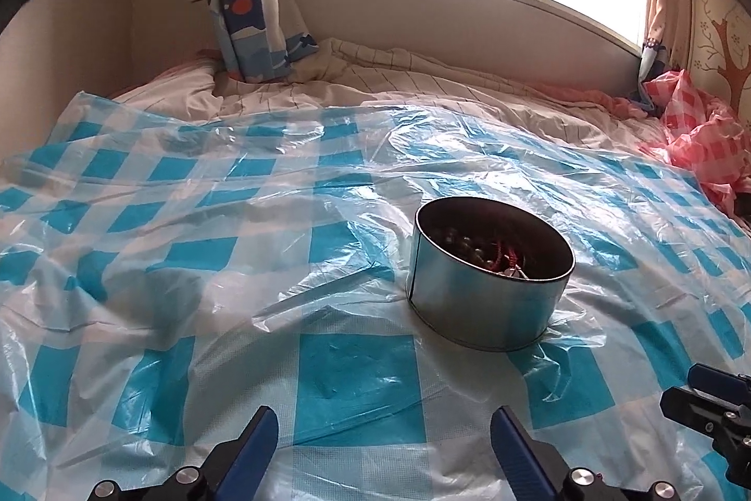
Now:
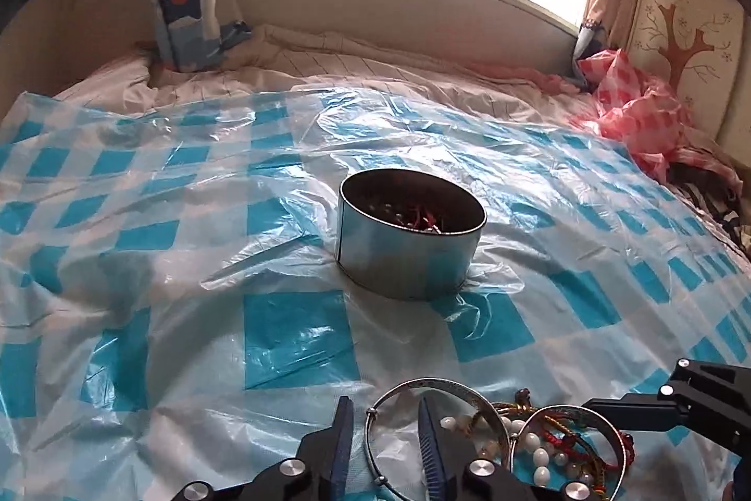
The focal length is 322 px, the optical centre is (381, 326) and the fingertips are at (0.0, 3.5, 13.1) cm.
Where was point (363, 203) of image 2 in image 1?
[439, 236]
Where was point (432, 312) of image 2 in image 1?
[509, 366]
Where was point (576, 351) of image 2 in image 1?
[654, 417]
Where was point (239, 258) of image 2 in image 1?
[298, 291]
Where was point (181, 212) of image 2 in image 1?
[240, 229]
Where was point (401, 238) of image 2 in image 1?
[482, 280]
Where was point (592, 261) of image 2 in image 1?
[673, 310]
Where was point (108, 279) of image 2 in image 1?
[155, 296]
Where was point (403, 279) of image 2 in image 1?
[482, 326]
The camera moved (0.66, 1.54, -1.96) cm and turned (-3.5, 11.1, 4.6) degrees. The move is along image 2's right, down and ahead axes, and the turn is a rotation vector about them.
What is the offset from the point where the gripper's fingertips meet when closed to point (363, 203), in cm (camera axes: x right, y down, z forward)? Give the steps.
Same point in image 1: (439, 236)
Lens distortion: too large to triangulate
Depth ~ 21.7 cm
Right of the camera ~ -1.3 cm
Down from the camera ~ -8.7 cm
From the fingertips = (right, down, depth) - fingertips = (-1.3, -8.7, 21.7) - (0.0, 3.5, 13.1) = (-1.3, -12.2, 8.6) cm
Between the fingers? no
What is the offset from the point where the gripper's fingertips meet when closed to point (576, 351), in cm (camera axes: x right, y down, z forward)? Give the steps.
Same point in image 1: (654, 417)
Lens distortion: too large to triangulate
Depth ~ 18.5 cm
Right of the camera ~ 12.9 cm
Down from the camera ~ 1.7 cm
From the fingertips = (right, down, depth) - fingertips = (12.9, 1.7, 18.5) - (0.0, 3.5, 13.1) = (12.9, -1.8, 5.4) cm
Between the fingers? no
